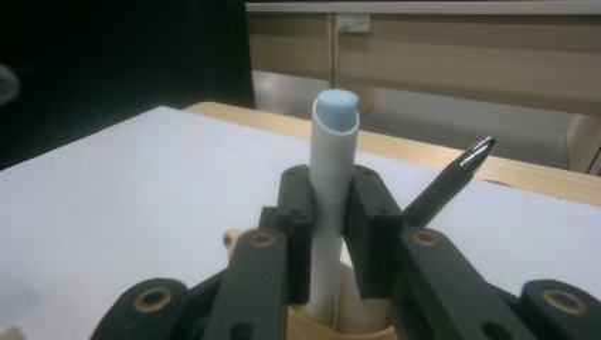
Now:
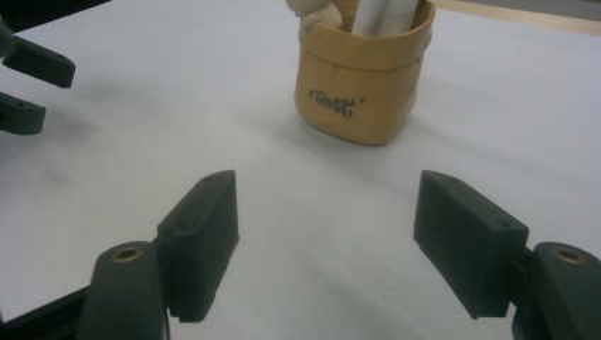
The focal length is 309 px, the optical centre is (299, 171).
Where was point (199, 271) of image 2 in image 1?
on the gripper
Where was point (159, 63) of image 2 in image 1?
[93, 250]
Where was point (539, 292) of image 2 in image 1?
on the gripper
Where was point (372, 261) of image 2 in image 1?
out of view
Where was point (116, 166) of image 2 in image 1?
out of view
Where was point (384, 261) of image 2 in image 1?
out of view
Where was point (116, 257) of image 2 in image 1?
on the gripper
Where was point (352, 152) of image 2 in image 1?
out of view
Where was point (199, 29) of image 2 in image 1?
[148, 192]
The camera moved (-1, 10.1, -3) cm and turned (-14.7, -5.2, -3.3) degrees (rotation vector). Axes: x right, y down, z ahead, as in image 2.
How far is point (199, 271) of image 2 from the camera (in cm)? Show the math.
Same point in image 1: it moves with the camera, so can't triangulate
Estimated depth: about 6.9 cm
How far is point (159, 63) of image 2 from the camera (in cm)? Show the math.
Same point in image 1: (93, 250)
Lens distortion: small
Without the rotation = (93, 250) rotated by (14.7, 5.2, 3.3) degrees = (134, 157)
Disparity in y = 157 - 63 = 94 px
Pixels from centre = 157 - 171 = -14 px
Depth = (focal length * move down - pixels from centre * move ahead) / disparity = (309 * 10.1 - (-14) * (-3)) / 94 = (3120.9 - 42) / 94 = 3078.9 / 94 = 32.8 cm
